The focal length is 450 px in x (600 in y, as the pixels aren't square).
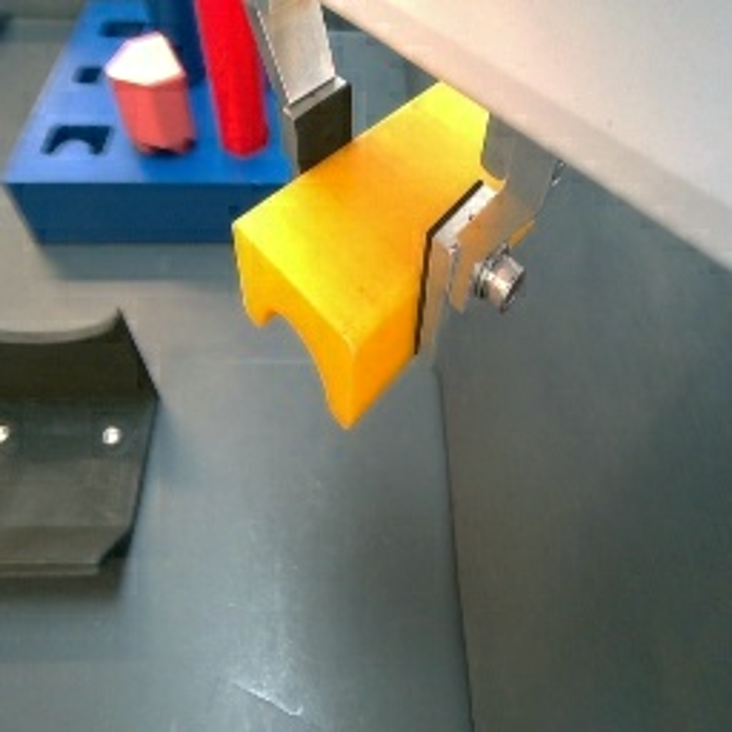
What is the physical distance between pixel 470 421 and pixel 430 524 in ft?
0.190

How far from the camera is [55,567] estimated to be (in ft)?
0.774

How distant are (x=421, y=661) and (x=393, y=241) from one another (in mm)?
205

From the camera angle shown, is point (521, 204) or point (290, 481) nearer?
point (521, 204)

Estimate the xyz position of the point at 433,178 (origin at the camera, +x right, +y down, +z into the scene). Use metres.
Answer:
(0.024, -0.044, 0.139)

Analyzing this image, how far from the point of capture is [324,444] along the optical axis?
0.314 meters

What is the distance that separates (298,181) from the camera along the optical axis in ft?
0.451

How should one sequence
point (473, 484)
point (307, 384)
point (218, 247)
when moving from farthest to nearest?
1. point (218, 247)
2. point (307, 384)
3. point (473, 484)

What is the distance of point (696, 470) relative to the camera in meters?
0.197

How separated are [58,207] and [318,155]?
322mm

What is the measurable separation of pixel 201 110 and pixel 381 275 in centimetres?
34.8

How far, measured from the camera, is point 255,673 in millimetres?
251

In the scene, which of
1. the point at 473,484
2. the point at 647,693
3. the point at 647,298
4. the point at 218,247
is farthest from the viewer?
the point at 218,247

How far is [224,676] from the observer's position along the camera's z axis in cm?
25.0

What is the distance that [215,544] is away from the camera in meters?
0.281

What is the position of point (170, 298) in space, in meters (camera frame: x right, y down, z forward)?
(-0.154, -0.041, 0.366)

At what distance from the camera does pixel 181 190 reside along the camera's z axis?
1.173 feet

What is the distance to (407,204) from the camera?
0.435 feet

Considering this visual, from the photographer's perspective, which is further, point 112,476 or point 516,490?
point 112,476

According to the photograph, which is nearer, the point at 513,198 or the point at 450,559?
the point at 513,198

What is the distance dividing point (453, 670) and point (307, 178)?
22.2 centimetres

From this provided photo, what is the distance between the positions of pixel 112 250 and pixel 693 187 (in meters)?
0.422

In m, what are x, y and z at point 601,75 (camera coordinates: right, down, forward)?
(0.033, -0.030, 0.060)
